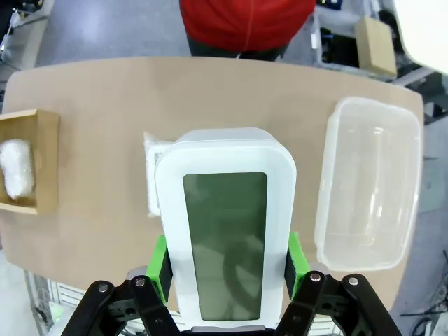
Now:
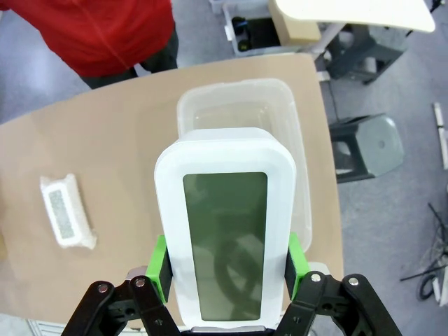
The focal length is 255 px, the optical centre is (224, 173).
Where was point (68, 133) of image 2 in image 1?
[189, 94]
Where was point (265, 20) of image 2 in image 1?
[349, 40]
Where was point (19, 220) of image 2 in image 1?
[91, 173]
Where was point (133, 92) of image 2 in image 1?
[273, 76]
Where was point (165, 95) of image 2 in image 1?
[305, 90]
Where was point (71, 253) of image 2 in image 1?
[152, 224]
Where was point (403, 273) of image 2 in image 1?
[405, 309]
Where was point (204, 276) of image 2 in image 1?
moved
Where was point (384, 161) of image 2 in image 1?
[427, 201]
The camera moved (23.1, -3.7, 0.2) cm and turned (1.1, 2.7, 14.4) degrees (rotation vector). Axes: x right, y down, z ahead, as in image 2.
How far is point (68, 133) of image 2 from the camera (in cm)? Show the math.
Same point in image 1: (189, 94)
Lens distortion: too large to triangulate
Depth ≈ 52.5 cm
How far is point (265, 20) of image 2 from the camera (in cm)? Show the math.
Same point in image 1: (349, 40)
Lens distortion: too large to triangulate
Depth ≈ 133.2 cm
